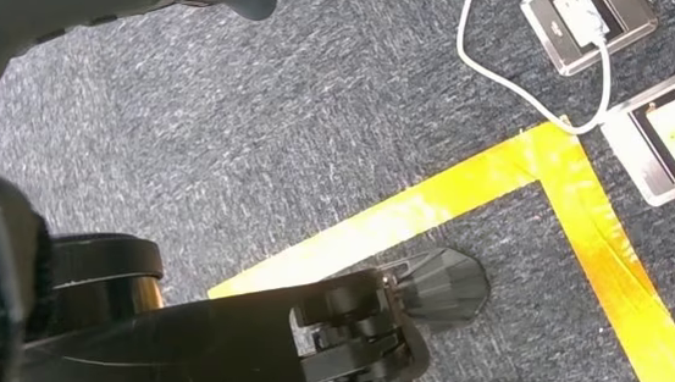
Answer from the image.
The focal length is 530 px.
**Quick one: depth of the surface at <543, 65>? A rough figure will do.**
around 74 centimetres

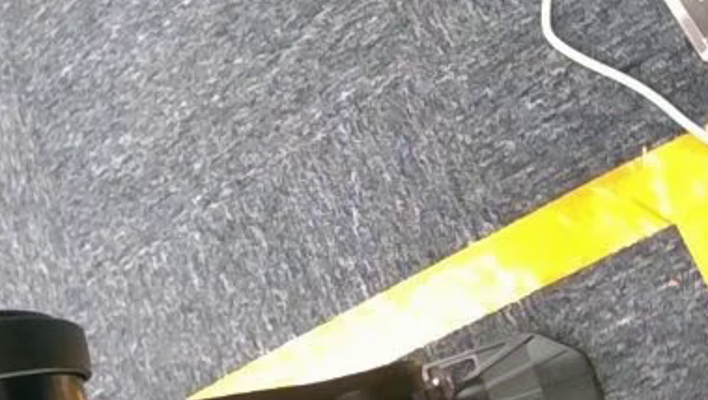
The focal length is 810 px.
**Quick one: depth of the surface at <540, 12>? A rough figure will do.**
around 82 centimetres

